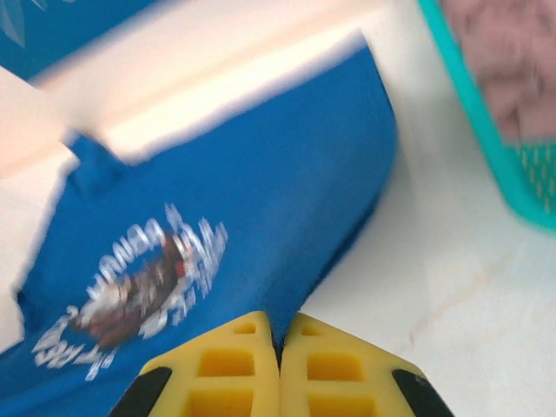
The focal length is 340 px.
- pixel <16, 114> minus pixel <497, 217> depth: 29.6 cm
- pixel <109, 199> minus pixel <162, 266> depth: 11.1 cm
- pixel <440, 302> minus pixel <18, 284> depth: -28.0 cm
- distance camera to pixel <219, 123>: 49.6 cm
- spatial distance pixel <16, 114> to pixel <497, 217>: 74.3 cm
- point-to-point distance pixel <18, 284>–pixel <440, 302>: 65.2 cm
